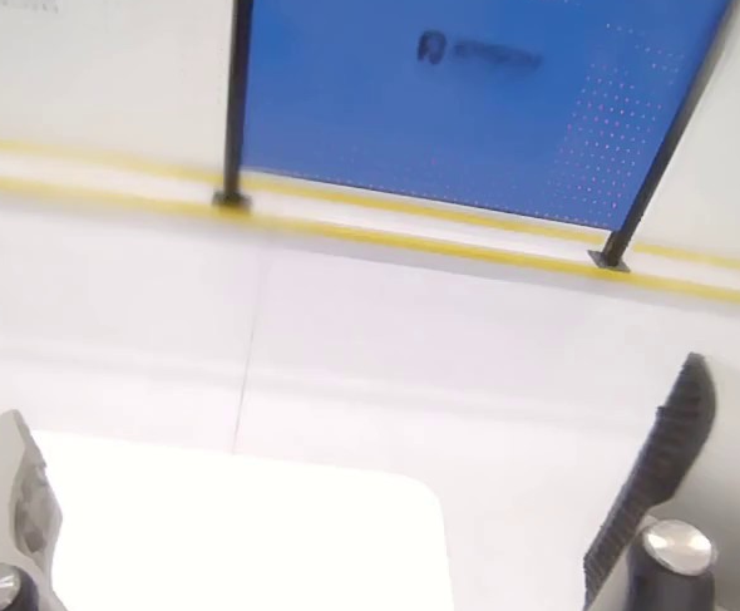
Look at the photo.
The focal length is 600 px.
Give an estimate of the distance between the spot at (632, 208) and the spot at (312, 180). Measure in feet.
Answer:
Around 3.8 feet
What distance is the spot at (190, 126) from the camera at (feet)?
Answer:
Around 6.6 feet
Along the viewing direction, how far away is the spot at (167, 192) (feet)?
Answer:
Around 6.7 feet
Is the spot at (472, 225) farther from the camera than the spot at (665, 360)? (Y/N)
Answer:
Y
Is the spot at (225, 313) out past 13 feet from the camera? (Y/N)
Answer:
N
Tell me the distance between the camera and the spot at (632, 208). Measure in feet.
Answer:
Around 7.3 feet
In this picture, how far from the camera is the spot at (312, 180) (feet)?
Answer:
Around 7.0 feet
